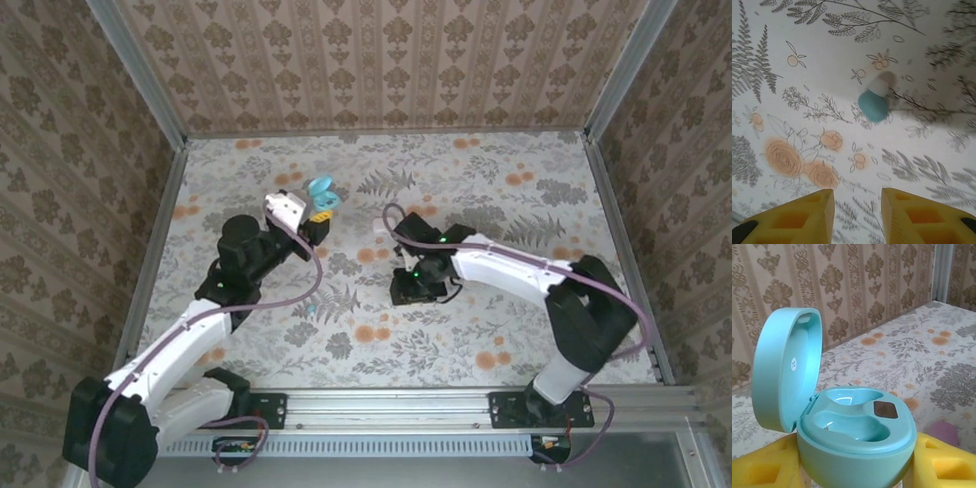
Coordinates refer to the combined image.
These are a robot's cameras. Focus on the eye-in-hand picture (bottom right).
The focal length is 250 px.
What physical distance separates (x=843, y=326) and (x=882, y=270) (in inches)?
7.66

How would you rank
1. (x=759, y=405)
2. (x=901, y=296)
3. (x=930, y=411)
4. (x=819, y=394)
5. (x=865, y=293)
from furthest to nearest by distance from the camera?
(x=901, y=296) > (x=865, y=293) > (x=930, y=411) > (x=819, y=394) > (x=759, y=405)

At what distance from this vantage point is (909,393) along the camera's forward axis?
482mm

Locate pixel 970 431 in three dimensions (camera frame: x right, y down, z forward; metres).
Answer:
(0.187, 0.106, 0.399)

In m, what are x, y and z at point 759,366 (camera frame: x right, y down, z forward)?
(-0.024, 0.000, 0.063)

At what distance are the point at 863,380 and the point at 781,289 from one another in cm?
26.5

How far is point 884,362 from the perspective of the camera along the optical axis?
0.570 m

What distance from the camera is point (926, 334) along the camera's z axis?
661 millimetres

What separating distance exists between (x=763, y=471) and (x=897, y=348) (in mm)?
565

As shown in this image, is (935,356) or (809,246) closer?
(809,246)

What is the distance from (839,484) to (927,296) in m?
0.886

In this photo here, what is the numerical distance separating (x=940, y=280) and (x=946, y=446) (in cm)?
86.6

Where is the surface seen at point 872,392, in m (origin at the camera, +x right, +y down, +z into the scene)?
(0.008, 0.012, 0.110)

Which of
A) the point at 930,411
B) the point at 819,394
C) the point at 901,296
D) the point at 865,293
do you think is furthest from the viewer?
the point at 901,296

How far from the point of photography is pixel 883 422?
0.082 m

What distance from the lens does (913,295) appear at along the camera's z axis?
818 millimetres

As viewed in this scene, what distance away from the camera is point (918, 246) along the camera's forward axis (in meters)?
0.736

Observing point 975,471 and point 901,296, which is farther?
point 901,296

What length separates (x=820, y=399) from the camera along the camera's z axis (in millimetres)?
97

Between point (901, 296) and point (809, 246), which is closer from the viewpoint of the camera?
point (809, 246)

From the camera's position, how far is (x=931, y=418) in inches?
16.84

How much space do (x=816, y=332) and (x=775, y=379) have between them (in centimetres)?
4.8

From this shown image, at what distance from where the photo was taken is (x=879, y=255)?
0.656m
